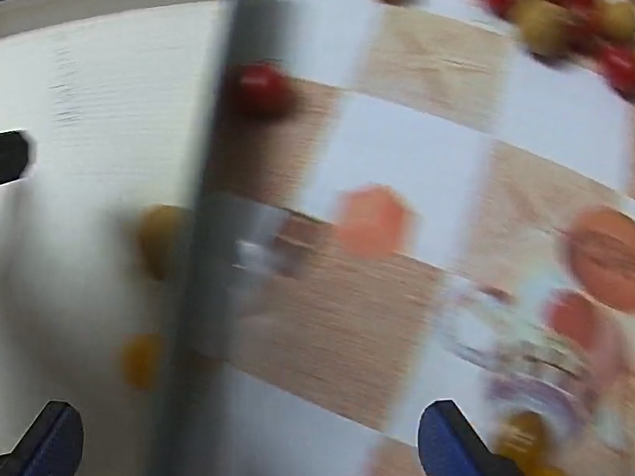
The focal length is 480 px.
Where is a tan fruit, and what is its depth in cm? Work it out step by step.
Location: (159, 234)
Endpoints: (145, 273), (167, 205)
Apparent span = √((167 - 145)² + (273 - 205)²) = 71 px
Real span ≈ 2.7 cm
Depth = focal length · real span / apparent span = 480 · 2.7 / 71 = 18.3 cm
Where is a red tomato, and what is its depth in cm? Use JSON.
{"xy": [261, 89], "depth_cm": 19.3}
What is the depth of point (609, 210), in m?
0.16
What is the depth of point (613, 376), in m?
0.14
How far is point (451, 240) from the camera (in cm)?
17.3
